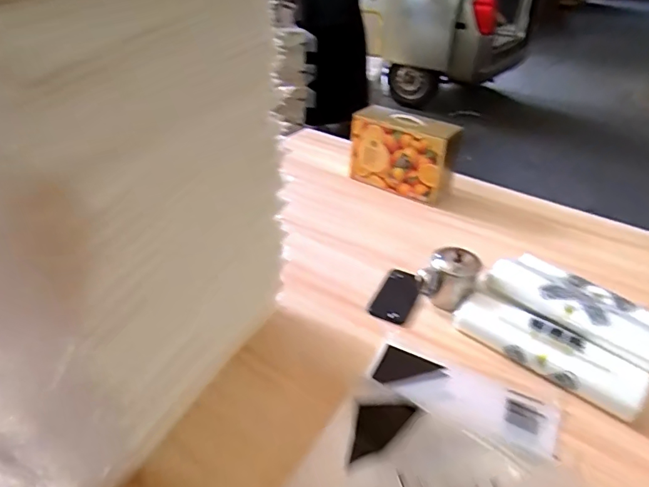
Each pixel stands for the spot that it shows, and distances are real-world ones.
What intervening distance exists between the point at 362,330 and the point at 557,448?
1.078 feet

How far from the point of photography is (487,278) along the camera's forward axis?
0.854 m

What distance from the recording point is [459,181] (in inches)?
45.34

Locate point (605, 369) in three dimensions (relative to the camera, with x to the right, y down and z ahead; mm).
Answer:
(428, 192, 717)

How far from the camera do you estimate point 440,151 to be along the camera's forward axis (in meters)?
1.105

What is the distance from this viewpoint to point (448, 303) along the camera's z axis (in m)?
0.869

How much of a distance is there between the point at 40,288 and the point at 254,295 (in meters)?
0.364

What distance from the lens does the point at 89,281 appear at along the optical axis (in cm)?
36.9

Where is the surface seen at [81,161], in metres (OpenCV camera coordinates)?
(-0.170, -0.057, 0.319)

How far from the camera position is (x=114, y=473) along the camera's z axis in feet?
1.660

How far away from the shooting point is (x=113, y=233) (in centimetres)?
37.7

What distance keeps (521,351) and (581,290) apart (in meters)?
0.171

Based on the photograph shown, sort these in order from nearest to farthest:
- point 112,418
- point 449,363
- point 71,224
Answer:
1. point 71,224
2. point 112,418
3. point 449,363

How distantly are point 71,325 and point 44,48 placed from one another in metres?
0.207

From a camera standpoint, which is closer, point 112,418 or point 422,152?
point 112,418

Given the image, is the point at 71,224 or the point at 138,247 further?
the point at 138,247

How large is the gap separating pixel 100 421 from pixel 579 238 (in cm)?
101.9

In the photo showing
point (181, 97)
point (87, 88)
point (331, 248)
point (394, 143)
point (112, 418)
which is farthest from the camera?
point (394, 143)

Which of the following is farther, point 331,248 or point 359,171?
point 359,171

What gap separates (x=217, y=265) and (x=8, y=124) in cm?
35.3

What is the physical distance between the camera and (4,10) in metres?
0.249

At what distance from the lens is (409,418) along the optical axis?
54.5 cm

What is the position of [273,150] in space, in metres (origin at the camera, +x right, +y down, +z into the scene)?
(-0.069, -0.125, 0.624)
